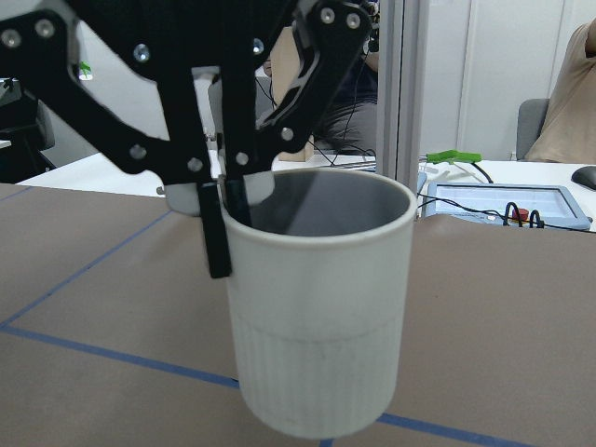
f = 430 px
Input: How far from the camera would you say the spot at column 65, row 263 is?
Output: Approximately 61.9cm
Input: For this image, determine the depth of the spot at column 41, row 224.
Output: Approximately 75.0cm
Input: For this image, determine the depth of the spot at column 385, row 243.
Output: Approximately 15.6cm
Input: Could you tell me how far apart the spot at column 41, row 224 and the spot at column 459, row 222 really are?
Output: Approximately 70.4cm
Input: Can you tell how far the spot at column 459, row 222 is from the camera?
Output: Approximately 67.0cm
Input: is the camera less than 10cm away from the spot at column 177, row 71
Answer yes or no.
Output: No
